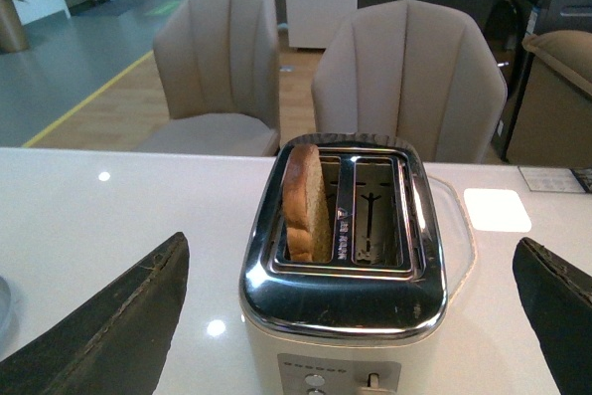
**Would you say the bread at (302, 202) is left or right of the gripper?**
Easy: left.

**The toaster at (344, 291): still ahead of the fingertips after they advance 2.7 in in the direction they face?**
yes

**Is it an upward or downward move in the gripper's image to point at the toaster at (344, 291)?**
Looks like down.

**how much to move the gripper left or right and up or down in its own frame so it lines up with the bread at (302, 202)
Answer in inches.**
It's 0.8 in left and 4.5 in down in the gripper's frame.

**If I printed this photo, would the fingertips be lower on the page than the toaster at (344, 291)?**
No.

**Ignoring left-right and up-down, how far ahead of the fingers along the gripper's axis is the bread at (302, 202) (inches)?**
Around 6.9 in to go.

